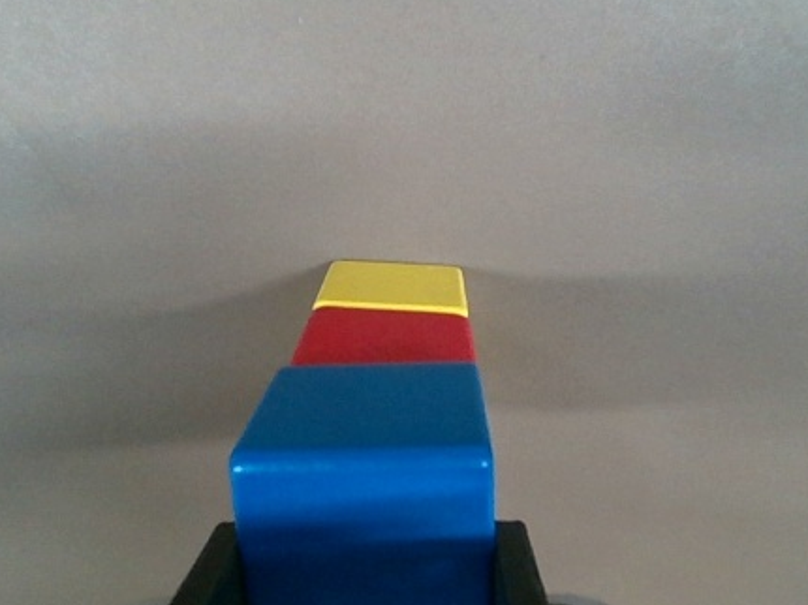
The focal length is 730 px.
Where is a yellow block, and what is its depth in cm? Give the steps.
Position in the image: (361, 286)
Edges: (325, 284), (465, 291)
Size in pixels = √((465 − 325)² + (291 − 284)²) = 140 px
Real size ≈ 4.8 cm
Distance from the camera = focal length × real size ÷ size in pixels = 730 × 4.8 ÷ 140 = 25.0 cm
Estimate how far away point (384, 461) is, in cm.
13.6
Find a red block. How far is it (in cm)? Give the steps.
Position in the image: (341, 335)
Edges: (301, 336), (470, 332)
Size in pixels = √((470 − 301)² + (336 − 332)²) = 169 px
Real size ≈ 4.8 cm
Distance from the camera = focal length × real size ÷ size in pixels = 730 × 4.8 ÷ 169 = 20.7 cm
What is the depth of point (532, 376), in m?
0.287
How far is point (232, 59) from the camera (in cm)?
25.1
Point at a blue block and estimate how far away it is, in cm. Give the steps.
Position in the image: (361, 465)
Edges: (236, 518), (493, 513)
Size in pixels = √((493 − 236)² + (518 − 513)²) = 257 px
Real size ≈ 4.9 cm
Distance from the camera = focal length × real size ÷ size in pixels = 730 × 4.9 ÷ 257 = 13.9 cm
